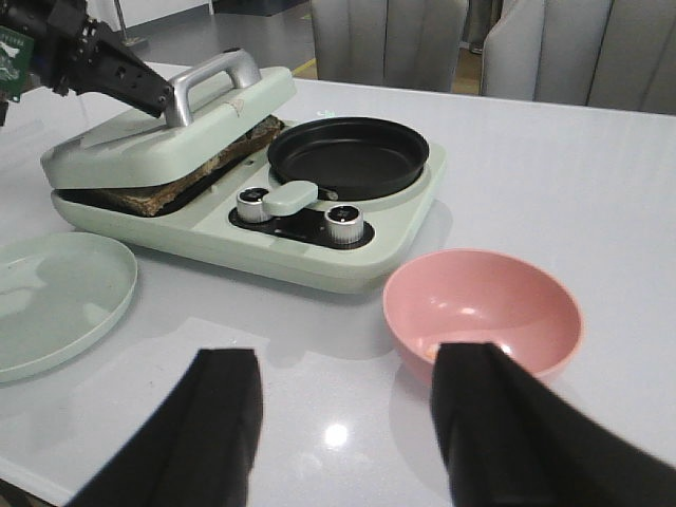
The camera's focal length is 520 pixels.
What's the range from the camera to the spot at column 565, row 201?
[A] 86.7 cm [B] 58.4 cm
[B]
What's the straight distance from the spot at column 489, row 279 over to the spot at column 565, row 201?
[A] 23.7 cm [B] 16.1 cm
[A]
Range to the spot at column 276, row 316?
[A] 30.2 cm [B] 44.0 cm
[B]
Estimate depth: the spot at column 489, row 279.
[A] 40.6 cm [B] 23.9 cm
[A]
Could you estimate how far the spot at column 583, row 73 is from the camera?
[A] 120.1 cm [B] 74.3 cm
[A]
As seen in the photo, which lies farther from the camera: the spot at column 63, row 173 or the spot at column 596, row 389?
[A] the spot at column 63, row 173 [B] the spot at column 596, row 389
[A]
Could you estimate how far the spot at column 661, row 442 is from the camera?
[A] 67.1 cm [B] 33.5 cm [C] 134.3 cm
[B]
